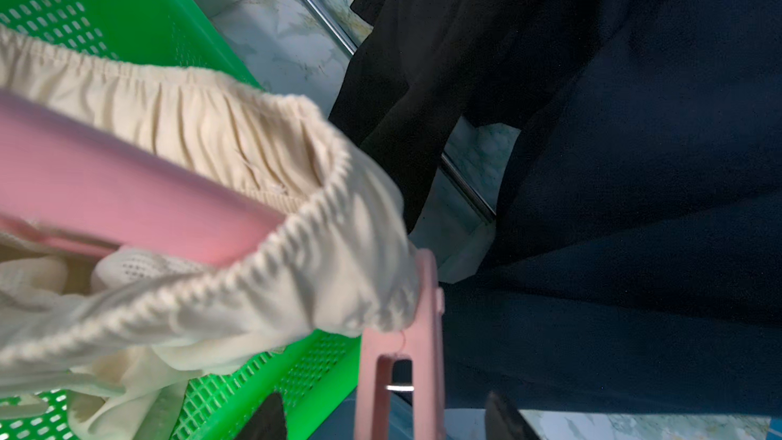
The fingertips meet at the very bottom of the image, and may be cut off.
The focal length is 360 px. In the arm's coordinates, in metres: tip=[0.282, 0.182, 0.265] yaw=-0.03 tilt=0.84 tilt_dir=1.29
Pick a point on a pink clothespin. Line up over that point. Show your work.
Pink clothespin: at (414, 344)
Where the gripper would land: (378, 411)
Gap right in the picture ≈ 0.008 m
Gap up in the picture ≈ 0.015 m
Picture right, in the arm's axes = (cos(yaw), sin(yaw)) = (cos(-0.03), sin(-0.03)) = (1.000, -0.030)
Picture up, in the arm's axes = (-sin(yaw), cos(yaw)) = (0.030, 1.000)
Move = gap right × picture right + gap up × picture up = 0.008 × (1.000, -0.030) + 0.015 × (0.030, 1.000) = (0.008, 0.015) m
Goal = tip + move = (0.282, 0.182) + (0.008, 0.015) = (0.290, 0.197) m
Length of the move = √(0.008² + 0.015²) = 0.017 m
Lined up already (within 0.02 m)? 0.017 < 0.02, so yes
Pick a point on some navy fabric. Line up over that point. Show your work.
Navy fabric: at (741, 158)
Where the gripper would land: (378, 411)
Gap right in the picture ≈ 0.154 m
Gap up in the picture ≈ 0.086 m
Picture right, in the arm's axes = (cos(yaw), sin(yaw)) = (cos(-0.03), sin(-0.03)) = (1.000, -0.030)
Picture up, in the arm's axes = (-sin(yaw), cos(yaw)) = (0.030, 1.000)
Move = gap right × picture right + gap up × picture up = 0.154 × (1.000, -0.030) + 0.086 × (0.030, 1.000) = (0.157, 0.081) m
Goal = tip + move = (0.282, 0.182) + (0.157, 0.081) = (0.439, 0.263) m
Length of the move = √(0.157² + 0.081²) = 0.177 m
Lined up already (within 0.02 m)? 0.177 ≥ 0.02, so no
